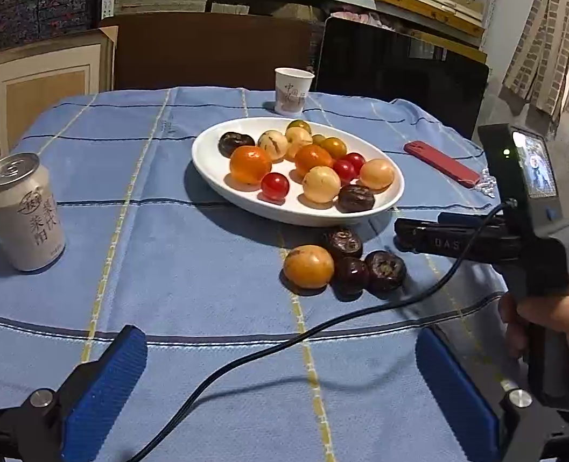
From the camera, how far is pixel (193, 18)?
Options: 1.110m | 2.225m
1.110m

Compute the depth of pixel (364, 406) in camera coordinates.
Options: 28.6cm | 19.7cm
19.7cm

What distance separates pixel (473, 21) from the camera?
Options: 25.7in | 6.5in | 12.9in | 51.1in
51.1in

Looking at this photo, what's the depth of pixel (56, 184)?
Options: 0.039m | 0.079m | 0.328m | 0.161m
0.328m

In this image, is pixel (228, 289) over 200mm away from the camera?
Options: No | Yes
Yes

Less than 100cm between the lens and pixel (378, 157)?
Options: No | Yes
Yes

